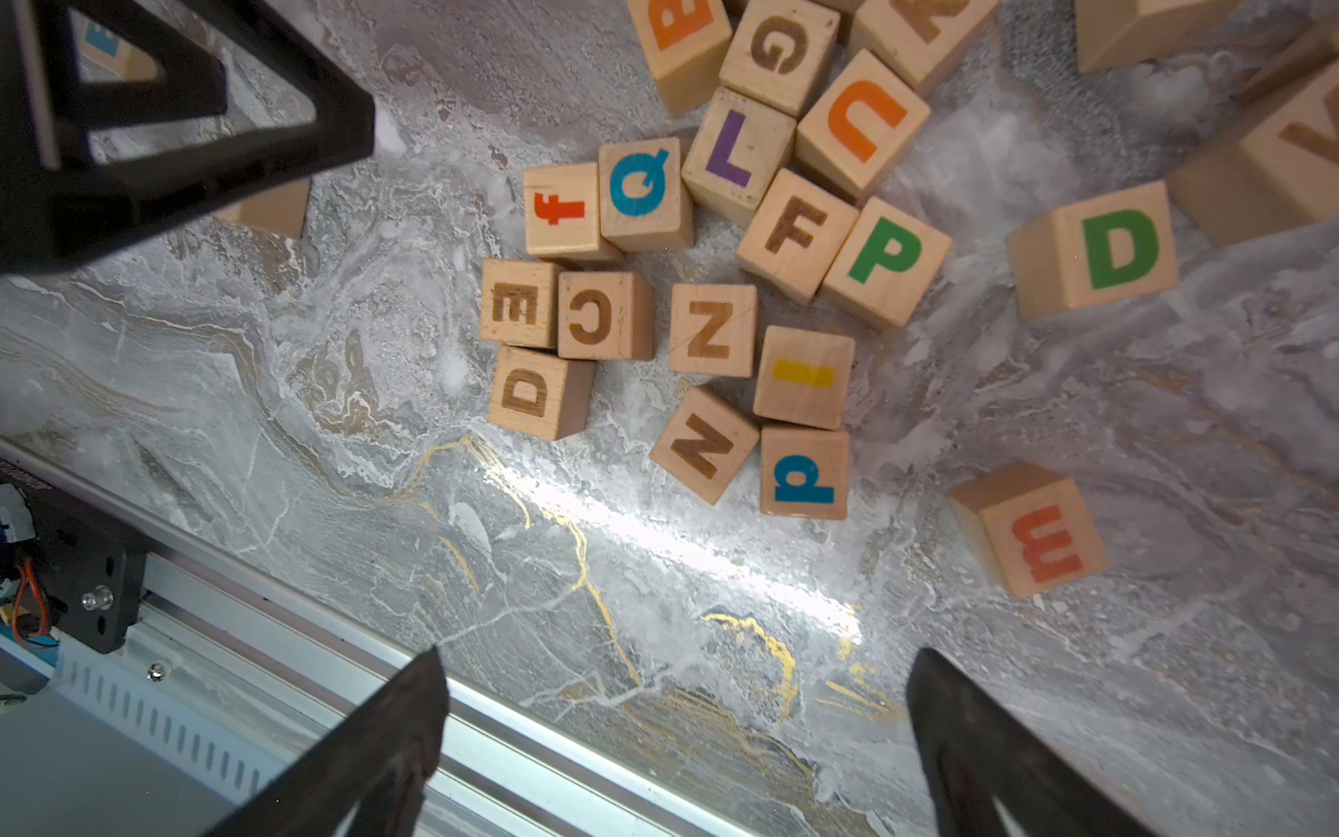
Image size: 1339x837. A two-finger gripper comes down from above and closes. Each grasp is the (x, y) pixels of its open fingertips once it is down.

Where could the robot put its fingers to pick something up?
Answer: [[1015, 193], [1151, 303]]

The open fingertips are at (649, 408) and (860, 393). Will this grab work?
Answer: Yes

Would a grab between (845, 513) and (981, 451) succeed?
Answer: No

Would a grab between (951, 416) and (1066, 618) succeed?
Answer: Yes

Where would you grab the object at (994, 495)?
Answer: [[935, 545], [1084, 488]]

